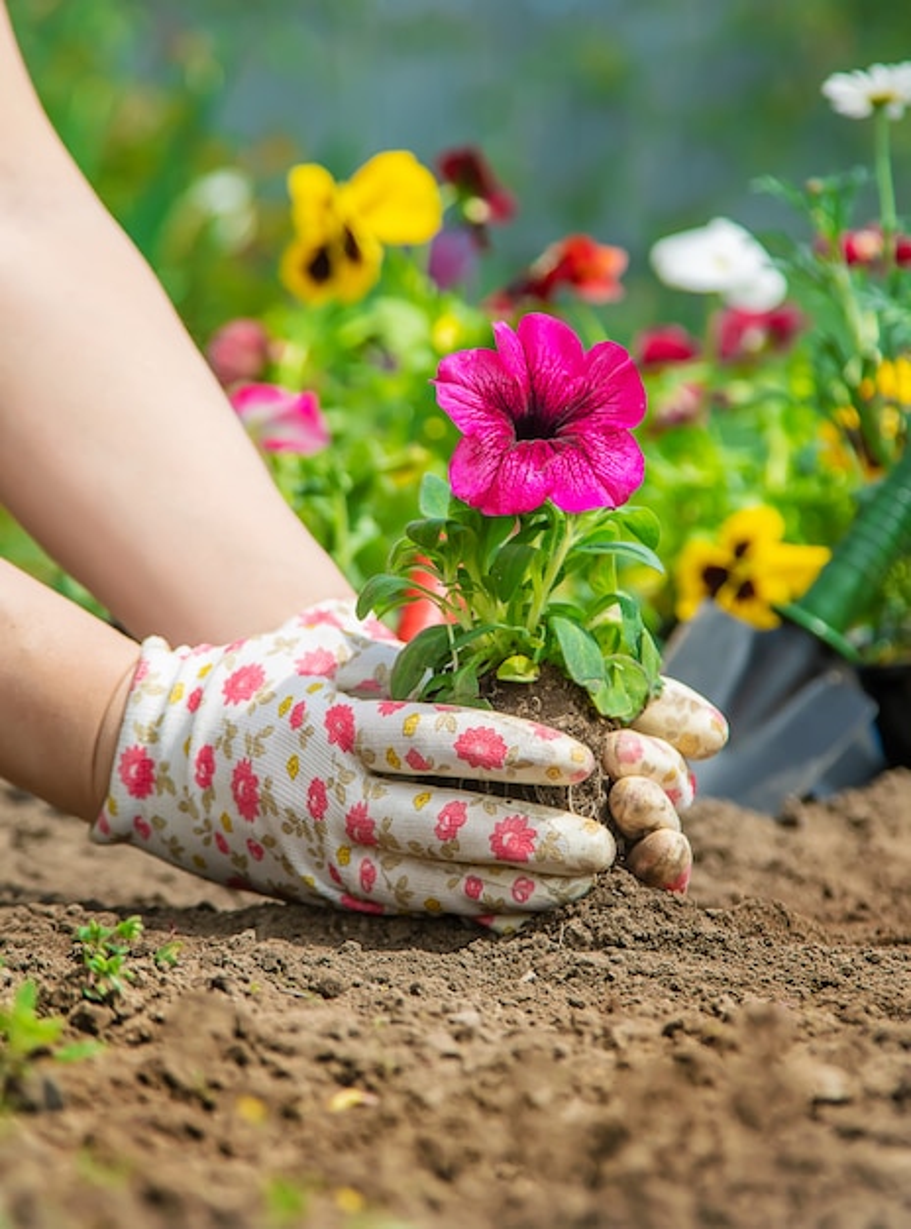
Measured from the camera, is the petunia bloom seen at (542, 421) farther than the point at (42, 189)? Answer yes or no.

No.

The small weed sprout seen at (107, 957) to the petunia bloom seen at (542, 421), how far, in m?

0.239 m.

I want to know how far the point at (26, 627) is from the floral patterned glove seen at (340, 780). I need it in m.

0.137 m.

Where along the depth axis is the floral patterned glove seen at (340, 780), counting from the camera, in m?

0.850 m.

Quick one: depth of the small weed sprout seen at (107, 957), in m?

0.816 m.

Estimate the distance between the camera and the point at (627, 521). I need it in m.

0.842 m.

